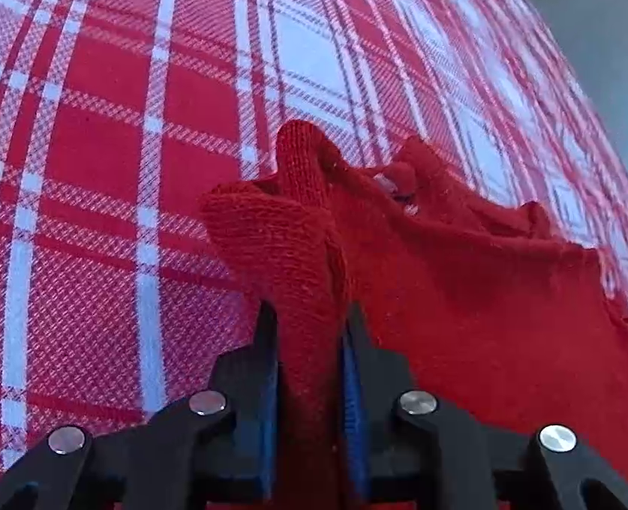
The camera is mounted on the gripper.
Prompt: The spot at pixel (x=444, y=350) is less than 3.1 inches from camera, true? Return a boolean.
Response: false

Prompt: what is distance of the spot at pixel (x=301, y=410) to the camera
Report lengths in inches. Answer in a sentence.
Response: In camera coordinates, the spot at pixel (x=301, y=410) has a depth of 4.0 inches.

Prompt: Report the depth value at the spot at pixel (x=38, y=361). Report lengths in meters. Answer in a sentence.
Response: The spot at pixel (x=38, y=361) has a depth from the camera of 0.110 meters.

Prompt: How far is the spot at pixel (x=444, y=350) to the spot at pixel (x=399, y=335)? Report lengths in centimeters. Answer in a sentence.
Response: The real-world distance between the spot at pixel (x=444, y=350) and the spot at pixel (x=399, y=335) is approximately 2.9 centimeters.

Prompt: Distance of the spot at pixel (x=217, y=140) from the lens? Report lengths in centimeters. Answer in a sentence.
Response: From where the picture was taken, the spot at pixel (x=217, y=140) is about 17.7 centimeters away.

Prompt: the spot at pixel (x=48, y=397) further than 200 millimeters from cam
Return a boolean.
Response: false

